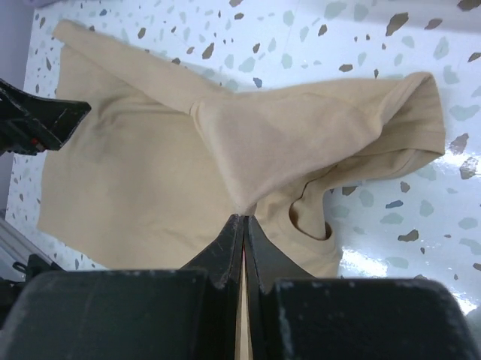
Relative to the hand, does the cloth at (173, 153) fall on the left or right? Left.
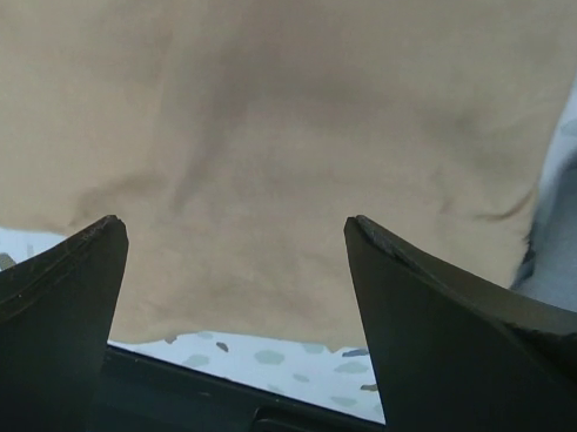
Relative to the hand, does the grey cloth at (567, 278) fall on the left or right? Right.
